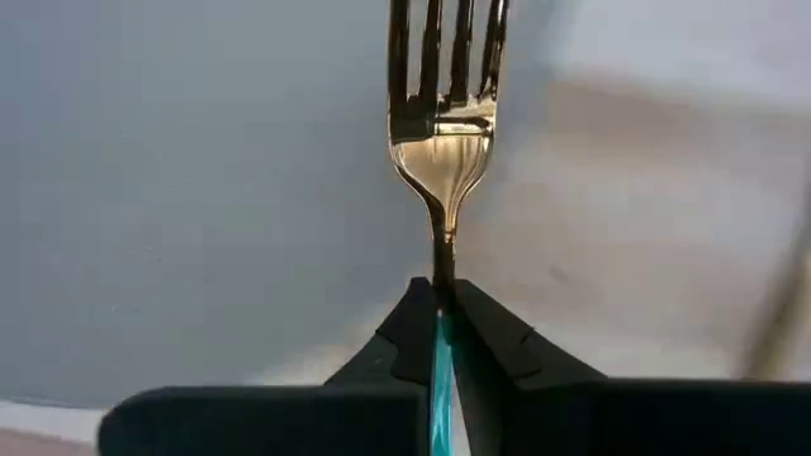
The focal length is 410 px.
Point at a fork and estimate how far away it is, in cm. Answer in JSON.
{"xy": [440, 122], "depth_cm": 9.5}
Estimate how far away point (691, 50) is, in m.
0.121
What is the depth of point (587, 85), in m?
0.126
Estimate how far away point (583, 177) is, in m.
0.134
